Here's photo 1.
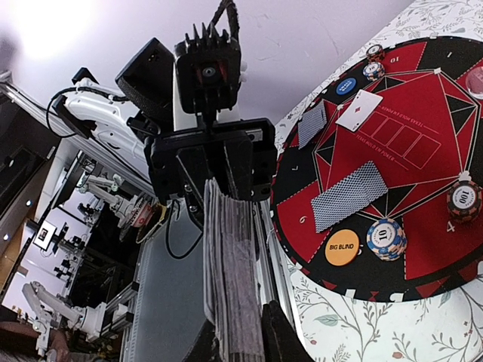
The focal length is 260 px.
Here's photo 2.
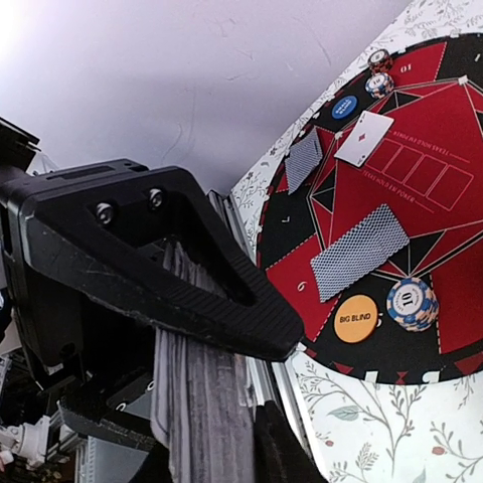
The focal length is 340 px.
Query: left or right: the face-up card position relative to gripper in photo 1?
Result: right
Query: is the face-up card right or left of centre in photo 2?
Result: right
